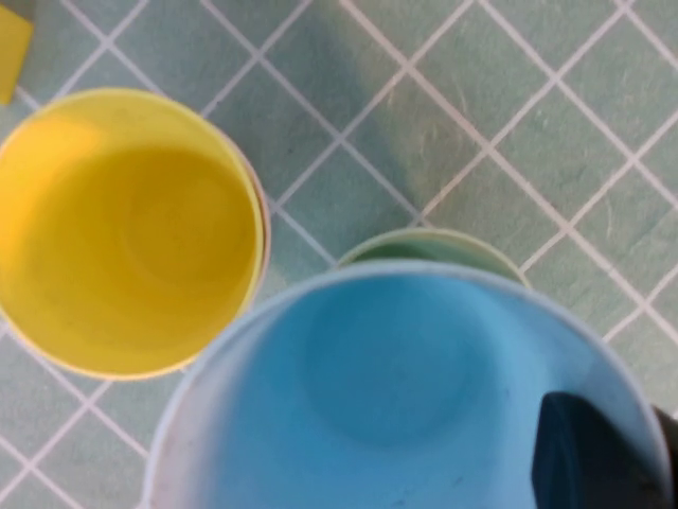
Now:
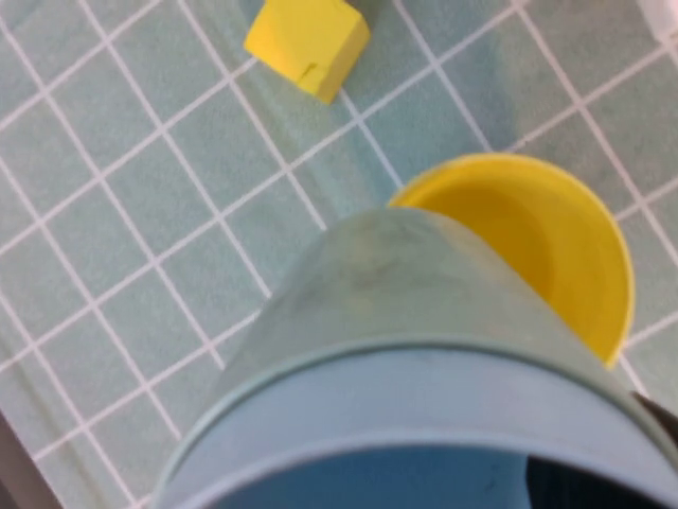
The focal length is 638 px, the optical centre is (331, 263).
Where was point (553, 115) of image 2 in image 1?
[236, 71]
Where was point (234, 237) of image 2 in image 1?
out of view
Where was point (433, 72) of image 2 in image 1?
[107, 51]
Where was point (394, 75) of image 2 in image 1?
[69, 62]
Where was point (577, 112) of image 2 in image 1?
[258, 64]
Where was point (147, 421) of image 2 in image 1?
out of view
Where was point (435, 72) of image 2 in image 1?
[109, 50]
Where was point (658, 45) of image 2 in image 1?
out of view
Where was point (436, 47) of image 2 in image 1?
[104, 25]
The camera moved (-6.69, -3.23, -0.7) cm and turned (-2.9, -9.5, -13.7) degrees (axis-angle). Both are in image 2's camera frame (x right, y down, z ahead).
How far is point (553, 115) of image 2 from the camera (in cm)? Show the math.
In image 1: (236, 71)
Lens distortion: small
With the camera's turn undone = (236, 71) rotated by (2.9, 9.5, 13.7) degrees = (393, 32)
Shift in x = 393 − 553 = -160 px
Pixels from centre = 393 − 331 = 62 px
Depth = (focal length × move right − pixels from centre × move ahead) ÷ shift = (638 × (-6.69) − 62 × (-0.7)) ÷ (-160) = (-4268.22 − (-43.4)) ÷ (-160) = -4224.82 ÷ (-160) = 26.4 cm
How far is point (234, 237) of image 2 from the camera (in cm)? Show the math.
In image 1: out of view, so can't triangulate
Estimated depth ≈ 31.7 cm
